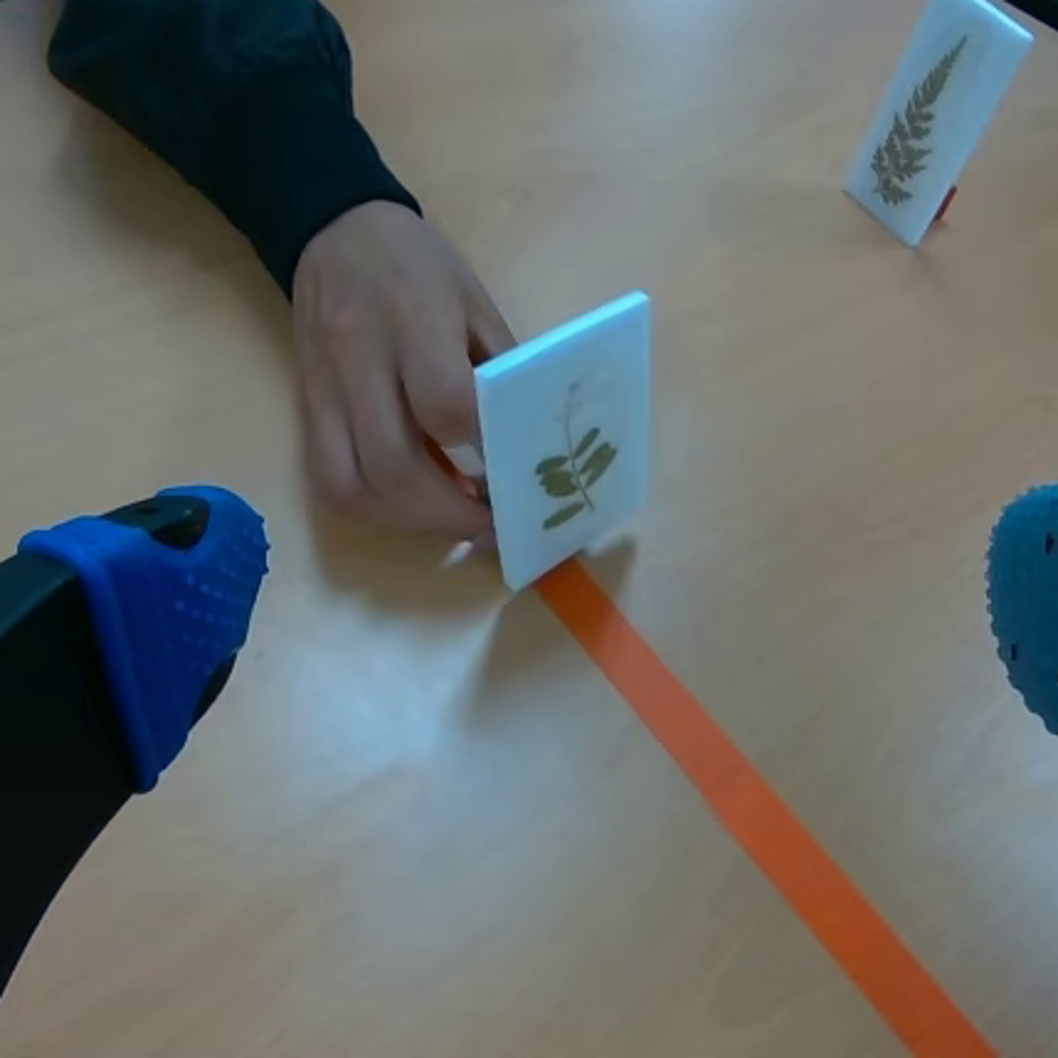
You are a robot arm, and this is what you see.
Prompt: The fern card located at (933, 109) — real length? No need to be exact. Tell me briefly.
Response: From one end to the other, the fern card located at (933, 109) is roughly 11 cm.

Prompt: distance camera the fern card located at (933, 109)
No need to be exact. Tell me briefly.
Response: The camera is separated from the fern card located at (933, 109) by 44 cm.

